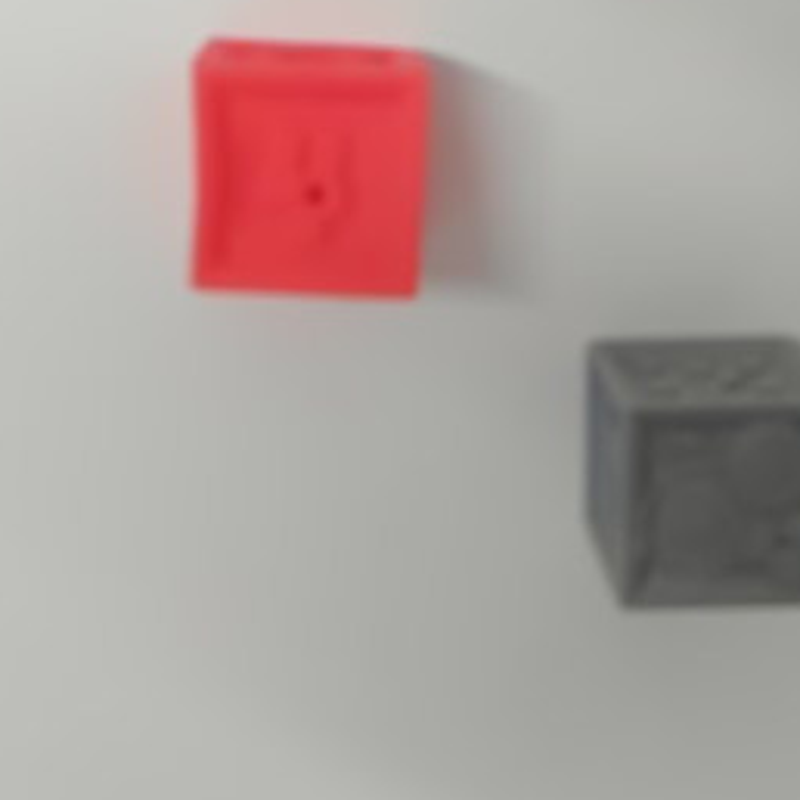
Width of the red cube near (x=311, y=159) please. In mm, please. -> 51 mm
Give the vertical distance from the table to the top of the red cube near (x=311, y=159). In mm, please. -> 51 mm
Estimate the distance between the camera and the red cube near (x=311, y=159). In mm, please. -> 360 mm
